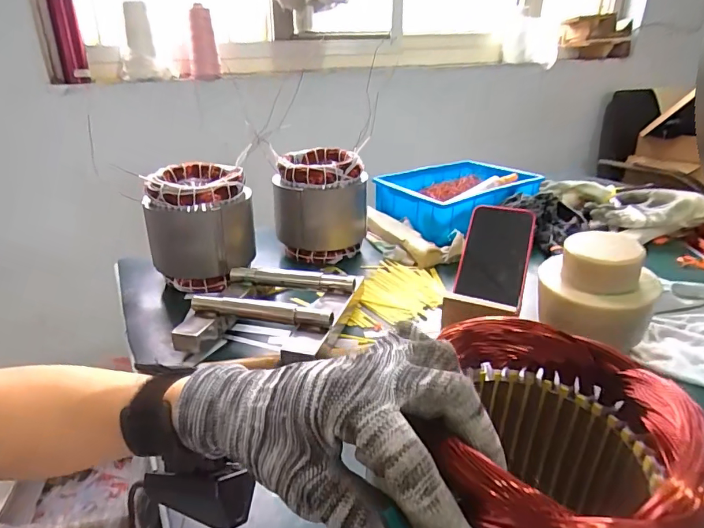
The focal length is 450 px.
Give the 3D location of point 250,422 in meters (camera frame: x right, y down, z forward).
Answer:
(-0.049, 0.075, 0.210)

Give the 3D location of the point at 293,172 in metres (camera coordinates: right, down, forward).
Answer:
(-0.093, -0.140, 0.673)

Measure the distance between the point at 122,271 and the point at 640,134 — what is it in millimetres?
1765

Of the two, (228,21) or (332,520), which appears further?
(228,21)

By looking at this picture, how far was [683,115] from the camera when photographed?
151.7 centimetres

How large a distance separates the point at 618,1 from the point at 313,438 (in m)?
2.199

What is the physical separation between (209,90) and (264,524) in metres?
0.930

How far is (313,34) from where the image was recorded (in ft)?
4.087

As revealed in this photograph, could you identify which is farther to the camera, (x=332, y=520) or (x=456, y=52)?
(x=456, y=52)

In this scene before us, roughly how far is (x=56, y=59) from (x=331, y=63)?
710 mm

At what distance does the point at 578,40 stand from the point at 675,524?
6.211 feet

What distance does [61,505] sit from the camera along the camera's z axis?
3.038 ft

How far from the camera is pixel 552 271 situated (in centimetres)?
53.6

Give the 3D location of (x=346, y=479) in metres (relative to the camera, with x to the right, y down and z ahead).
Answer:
(-0.003, 0.092, 0.194)

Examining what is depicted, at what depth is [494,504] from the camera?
0.176 m

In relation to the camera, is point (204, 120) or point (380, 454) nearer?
point (380, 454)

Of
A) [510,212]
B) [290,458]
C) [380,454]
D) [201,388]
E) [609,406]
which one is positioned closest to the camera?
[380,454]

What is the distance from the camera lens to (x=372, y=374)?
19.8 centimetres

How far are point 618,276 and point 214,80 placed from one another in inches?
36.45

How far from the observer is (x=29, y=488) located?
743 mm

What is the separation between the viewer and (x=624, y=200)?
0.885 m

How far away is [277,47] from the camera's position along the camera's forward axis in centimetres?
118.3

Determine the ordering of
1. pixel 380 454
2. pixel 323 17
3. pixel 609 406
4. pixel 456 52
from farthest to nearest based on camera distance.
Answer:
pixel 456 52, pixel 323 17, pixel 609 406, pixel 380 454
